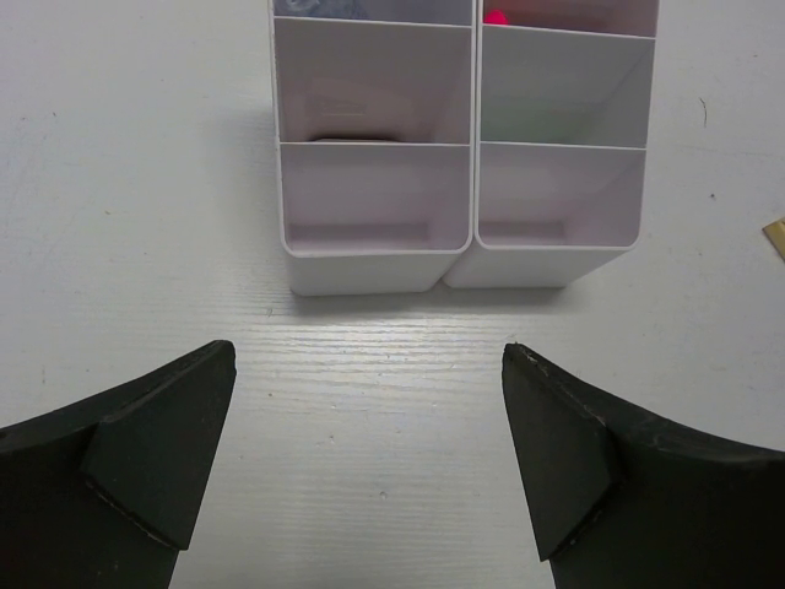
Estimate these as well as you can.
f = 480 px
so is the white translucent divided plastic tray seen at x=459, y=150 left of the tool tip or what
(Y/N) N
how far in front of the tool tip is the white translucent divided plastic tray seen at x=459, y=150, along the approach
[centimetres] Approximately 12.4 cm
